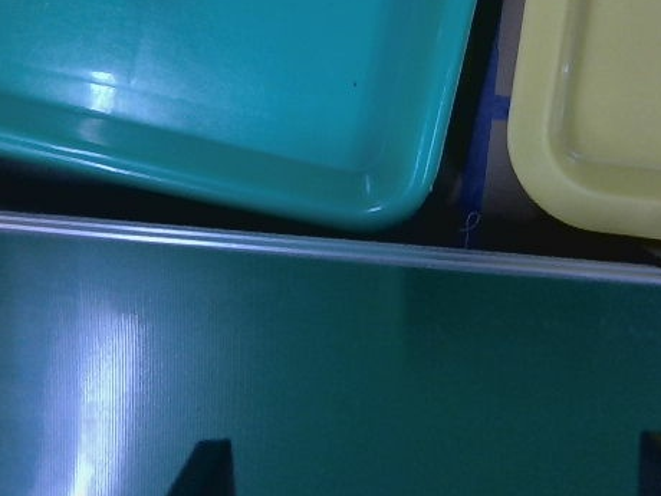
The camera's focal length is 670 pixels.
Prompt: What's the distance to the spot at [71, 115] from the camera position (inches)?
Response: about 10.7 in

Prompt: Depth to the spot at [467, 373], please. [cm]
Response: about 20.8 cm

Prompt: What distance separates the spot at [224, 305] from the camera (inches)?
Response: about 8.4 in

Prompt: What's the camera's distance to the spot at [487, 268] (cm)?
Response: about 20.1 cm

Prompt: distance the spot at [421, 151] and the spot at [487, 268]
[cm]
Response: about 5.9 cm

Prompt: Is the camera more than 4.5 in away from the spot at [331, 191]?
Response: yes

